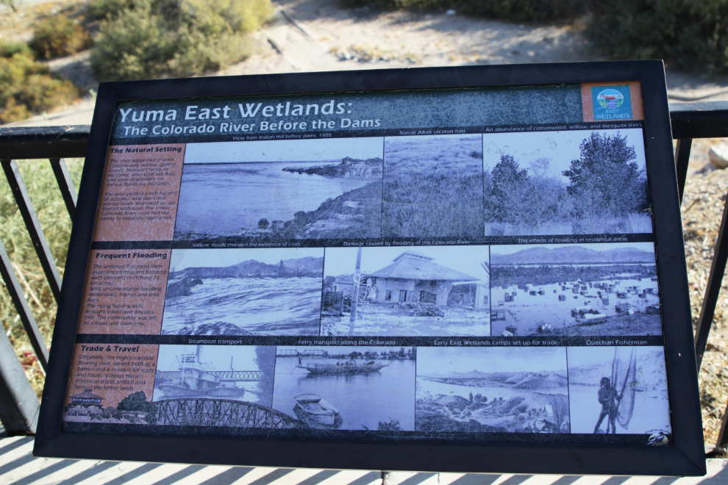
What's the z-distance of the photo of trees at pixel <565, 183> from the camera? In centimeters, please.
Maybe 82.0 cm.

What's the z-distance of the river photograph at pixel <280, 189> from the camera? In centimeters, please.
Maybe 86.1 cm.

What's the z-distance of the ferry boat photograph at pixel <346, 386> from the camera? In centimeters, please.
Maybe 79.0 cm.

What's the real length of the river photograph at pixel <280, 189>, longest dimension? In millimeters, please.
close to 310 mm

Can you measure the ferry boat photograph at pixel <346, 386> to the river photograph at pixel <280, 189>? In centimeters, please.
That's roughly 31.4 cm.

